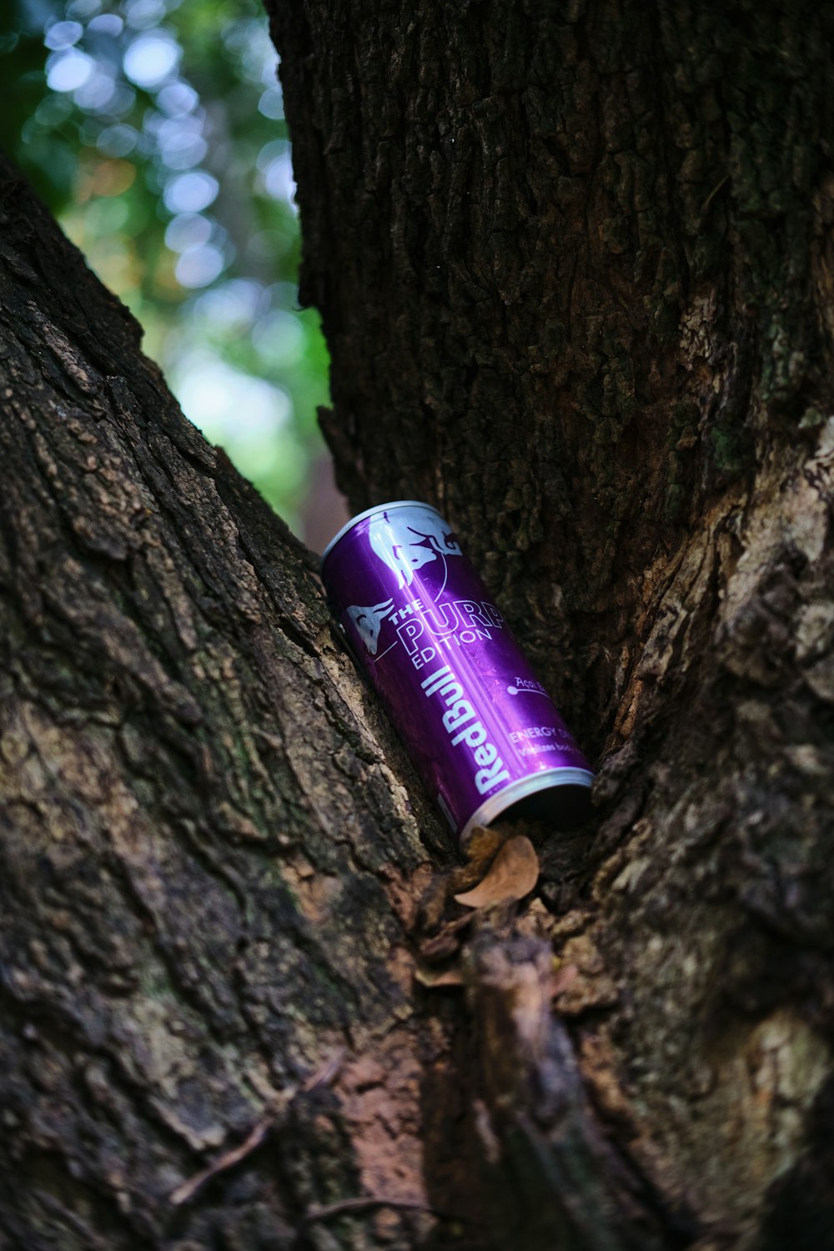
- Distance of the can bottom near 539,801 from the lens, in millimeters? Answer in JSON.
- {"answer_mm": 463}
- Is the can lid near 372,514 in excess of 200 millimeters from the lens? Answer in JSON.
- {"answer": true}
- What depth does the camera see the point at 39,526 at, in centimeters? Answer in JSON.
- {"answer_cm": 41.7}
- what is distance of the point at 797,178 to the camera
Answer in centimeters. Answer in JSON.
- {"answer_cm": 43.1}
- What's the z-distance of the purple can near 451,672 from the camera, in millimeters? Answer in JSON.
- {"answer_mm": 472}
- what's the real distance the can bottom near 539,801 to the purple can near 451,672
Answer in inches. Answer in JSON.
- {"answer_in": 2.3}
